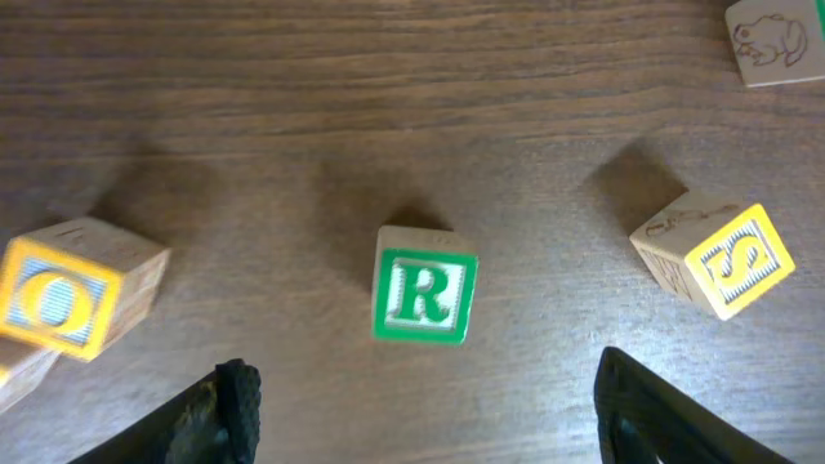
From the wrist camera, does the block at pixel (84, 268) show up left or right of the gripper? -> Left.
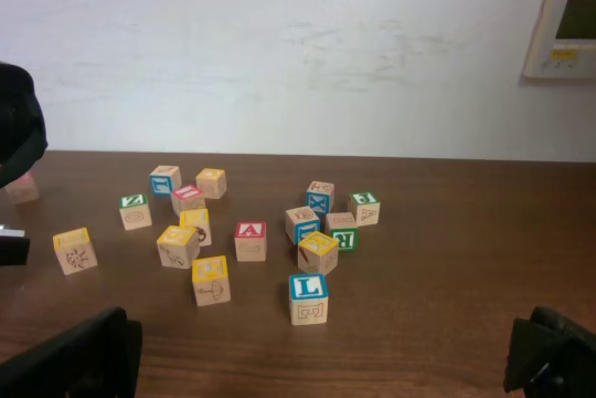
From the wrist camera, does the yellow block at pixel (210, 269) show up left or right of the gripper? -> Left.
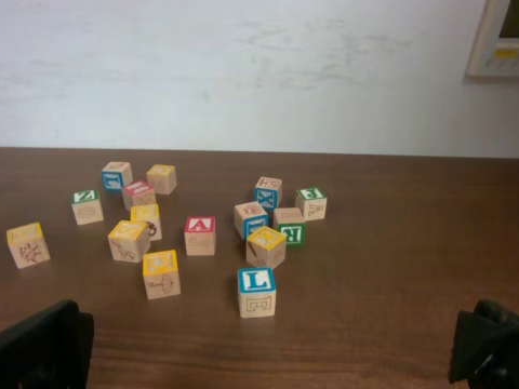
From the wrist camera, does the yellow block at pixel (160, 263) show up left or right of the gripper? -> Left.
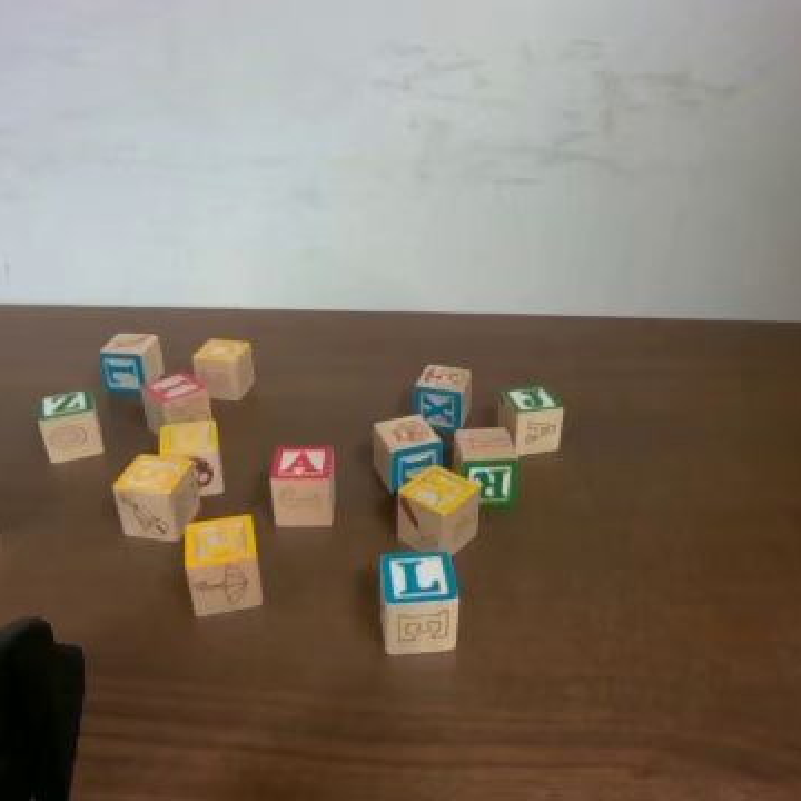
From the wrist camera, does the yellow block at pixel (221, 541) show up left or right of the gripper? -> Left.
